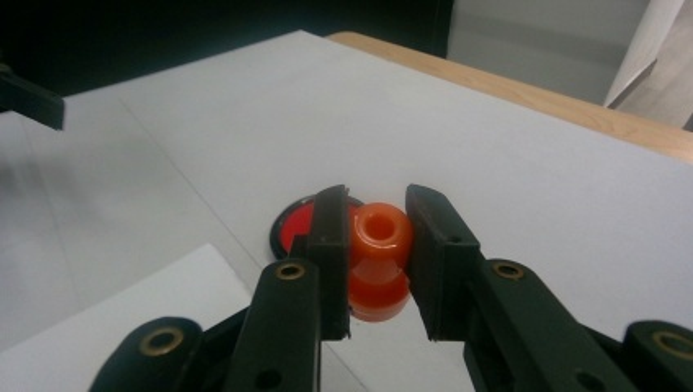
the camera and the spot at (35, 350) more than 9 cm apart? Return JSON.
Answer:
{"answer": true}
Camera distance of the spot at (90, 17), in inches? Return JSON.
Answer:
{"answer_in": 18.7}
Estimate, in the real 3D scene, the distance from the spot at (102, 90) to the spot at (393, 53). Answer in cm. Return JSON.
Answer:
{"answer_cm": 39.1}
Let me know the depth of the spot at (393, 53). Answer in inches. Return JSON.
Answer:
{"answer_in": 20.9}
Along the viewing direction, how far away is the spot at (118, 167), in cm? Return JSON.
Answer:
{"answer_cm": 30.7}
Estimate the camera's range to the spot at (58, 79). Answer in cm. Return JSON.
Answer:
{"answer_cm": 46.3}
